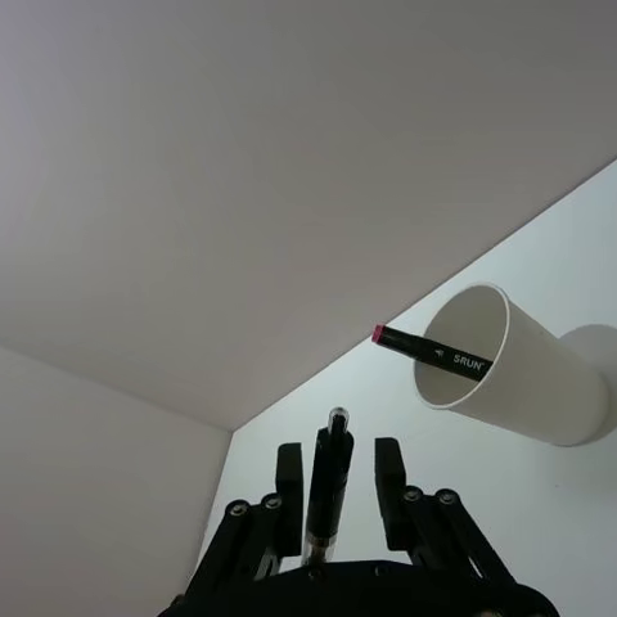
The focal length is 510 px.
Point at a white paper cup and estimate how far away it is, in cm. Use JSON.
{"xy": [539, 392], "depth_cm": 30.5}
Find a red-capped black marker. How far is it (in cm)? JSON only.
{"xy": [436, 354], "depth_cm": 34.5}
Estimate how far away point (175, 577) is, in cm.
84.8
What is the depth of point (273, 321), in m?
0.712
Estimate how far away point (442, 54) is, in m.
0.390
